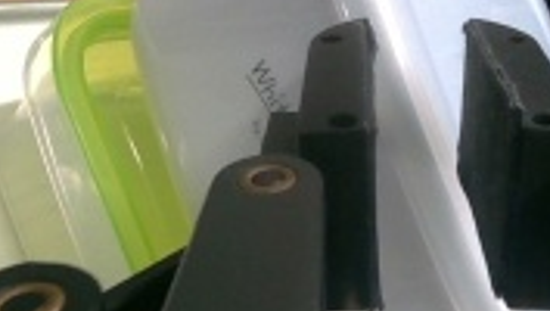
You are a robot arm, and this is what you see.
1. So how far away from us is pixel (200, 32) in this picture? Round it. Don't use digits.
Six inches.
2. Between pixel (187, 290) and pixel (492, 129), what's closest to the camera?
Pixel (187, 290).
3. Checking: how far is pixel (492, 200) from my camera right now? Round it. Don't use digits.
Three inches.
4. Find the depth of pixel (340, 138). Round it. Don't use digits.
Three inches.
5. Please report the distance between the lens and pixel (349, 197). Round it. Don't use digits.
Three inches.
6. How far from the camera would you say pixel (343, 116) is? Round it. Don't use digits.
Three inches.
